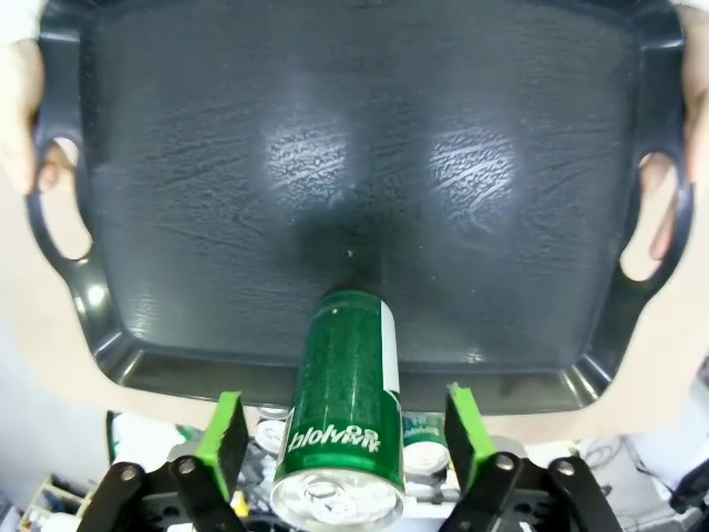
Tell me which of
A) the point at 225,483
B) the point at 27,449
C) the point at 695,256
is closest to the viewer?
the point at 225,483

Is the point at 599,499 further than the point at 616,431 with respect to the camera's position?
No

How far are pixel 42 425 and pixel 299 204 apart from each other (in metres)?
3.147

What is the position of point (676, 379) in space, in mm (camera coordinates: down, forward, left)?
(173, 502, -533)

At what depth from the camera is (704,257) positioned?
0.408m

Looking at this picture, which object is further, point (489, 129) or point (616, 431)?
point (616, 431)

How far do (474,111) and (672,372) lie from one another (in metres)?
0.589

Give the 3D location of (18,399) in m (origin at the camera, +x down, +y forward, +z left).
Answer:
(0.894, 2.058, 2.434)

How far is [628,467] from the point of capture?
1868 mm

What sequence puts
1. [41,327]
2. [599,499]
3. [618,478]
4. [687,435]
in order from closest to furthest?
[599,499]
[41,327]
[687,435]
[618,478]

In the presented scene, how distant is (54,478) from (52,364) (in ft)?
10.733

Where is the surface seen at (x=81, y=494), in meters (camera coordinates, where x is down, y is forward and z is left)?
(1.880, 2.498, 2.353)

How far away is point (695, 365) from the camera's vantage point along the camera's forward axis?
48.9cm

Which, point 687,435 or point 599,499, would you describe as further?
point 687,435

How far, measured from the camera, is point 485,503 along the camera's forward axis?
0.084m

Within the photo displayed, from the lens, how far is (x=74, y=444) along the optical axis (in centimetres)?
216.8

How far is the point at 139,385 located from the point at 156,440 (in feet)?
1.822

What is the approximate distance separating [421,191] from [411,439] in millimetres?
249

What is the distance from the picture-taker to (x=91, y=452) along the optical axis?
2.170m

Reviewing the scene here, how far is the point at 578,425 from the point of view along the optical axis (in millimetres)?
542

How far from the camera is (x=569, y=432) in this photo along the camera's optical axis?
21.57 inches

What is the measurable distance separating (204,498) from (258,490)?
0.905 meters

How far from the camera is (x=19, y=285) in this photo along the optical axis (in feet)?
1.584
